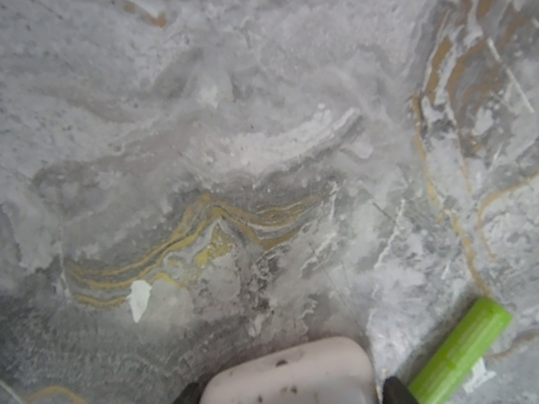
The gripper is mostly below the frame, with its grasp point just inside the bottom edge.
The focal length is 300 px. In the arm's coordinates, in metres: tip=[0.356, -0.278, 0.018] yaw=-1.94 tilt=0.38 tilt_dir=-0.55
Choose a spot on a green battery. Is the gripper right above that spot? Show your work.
Green battery: pixel (436, 381)
Where the gripper would land: (288, 399)
Offset right in the image ≈ 0.048 m
Offset up in the image ≈ 0.004 m
Image right, in the arm's axes = (cos(yaw), sin(yaw)) = (cos(-1.94), sin(-1.94)) = (-0.361, -0.933)
Image up, in the arm's axes = (-sin(yaw), cos(yaw)) = (0.933, -0.361)
Move = offset right × image right + offset up × image up = 0.048 × (-0.361, -0.933) + 0.004 × (0.933, -0.361) = (-0.014, -0.046) m
Target = tip + move = (0.356, -0.278) + (-0.014, -0.046) = (0.342, -0.324) m
Distance to move = √((-0.014)² + (-0.046)²) = 0.048 m
Lined up (within 0.02 m)? 0.048 ≥ 0.02, so no
